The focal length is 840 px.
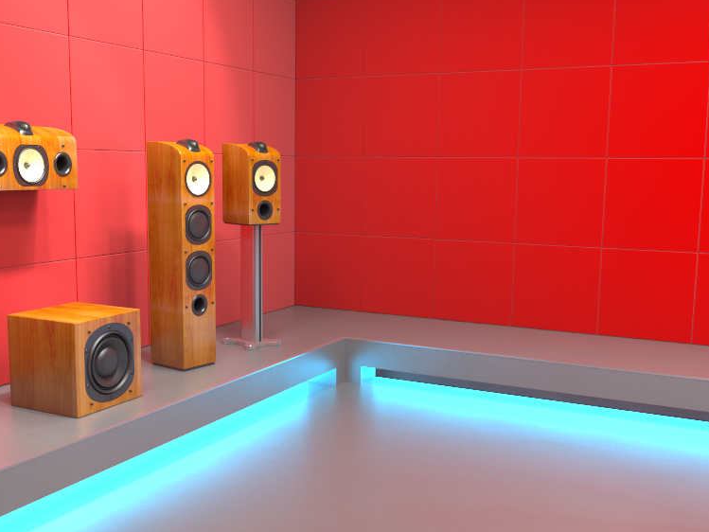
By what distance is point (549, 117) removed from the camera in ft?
15.8

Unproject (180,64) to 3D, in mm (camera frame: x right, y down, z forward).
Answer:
(-923, -1064, 4450)

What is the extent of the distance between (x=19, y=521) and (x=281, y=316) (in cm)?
263

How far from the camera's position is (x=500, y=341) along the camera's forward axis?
4.60 meters

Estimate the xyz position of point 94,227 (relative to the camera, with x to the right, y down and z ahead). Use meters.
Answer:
(-1.23, -0.18, 3.95)

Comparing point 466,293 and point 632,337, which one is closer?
point 632,337

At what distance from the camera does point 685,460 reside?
3.48 m

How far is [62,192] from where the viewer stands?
3755mm

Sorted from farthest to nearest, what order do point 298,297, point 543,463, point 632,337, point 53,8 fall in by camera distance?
1. point 298,297
2. point 632,337
3. point 53,8
4. point 543,463

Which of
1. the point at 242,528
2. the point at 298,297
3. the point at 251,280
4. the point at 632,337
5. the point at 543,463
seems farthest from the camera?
the point at 298,297

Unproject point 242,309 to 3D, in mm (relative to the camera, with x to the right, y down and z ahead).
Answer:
(-590, 228, 4416)

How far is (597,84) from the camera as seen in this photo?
15.4 ft

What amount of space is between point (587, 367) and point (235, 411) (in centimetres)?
170

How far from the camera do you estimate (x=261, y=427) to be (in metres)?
3.82

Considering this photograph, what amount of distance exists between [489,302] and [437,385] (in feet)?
2.41

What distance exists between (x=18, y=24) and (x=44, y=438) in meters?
1.75

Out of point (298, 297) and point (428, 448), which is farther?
point (298, 297)

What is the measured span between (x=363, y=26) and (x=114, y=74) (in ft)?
6.02

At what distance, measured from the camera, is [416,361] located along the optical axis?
4455mm

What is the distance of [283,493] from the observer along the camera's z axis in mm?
3046

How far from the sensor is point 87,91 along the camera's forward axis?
3859mm

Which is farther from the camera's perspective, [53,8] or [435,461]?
[53,8]

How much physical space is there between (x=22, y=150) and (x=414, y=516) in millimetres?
2028
